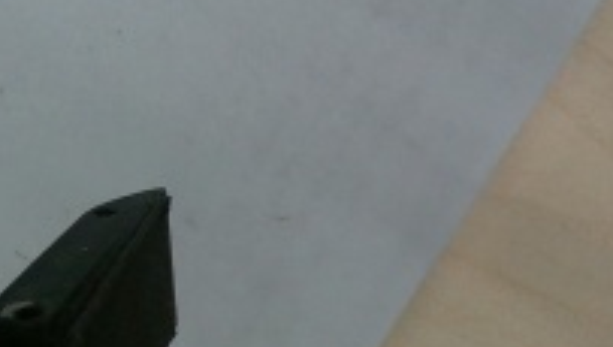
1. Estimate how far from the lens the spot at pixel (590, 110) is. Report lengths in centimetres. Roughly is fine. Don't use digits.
twenty centimetres
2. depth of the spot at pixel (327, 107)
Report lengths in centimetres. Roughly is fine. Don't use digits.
nineteen centimetres
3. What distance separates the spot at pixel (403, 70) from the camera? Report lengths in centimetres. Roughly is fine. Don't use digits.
nineteen centimetres
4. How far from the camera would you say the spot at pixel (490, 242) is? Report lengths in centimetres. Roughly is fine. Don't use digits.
twenty-one centimetres
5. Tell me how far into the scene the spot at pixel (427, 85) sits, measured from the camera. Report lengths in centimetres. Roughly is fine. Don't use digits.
nineteen centimetres
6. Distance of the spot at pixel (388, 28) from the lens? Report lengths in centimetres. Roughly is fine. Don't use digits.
nineteen centimetres
